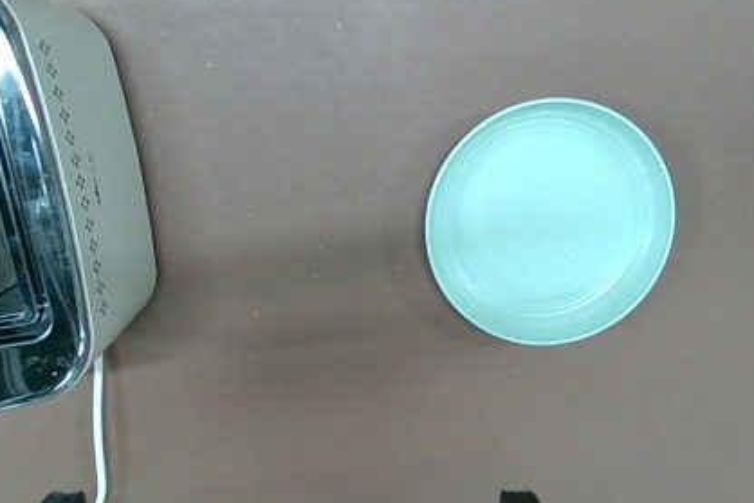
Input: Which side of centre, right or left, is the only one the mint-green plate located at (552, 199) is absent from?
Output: left
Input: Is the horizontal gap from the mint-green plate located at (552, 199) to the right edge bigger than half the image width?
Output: no
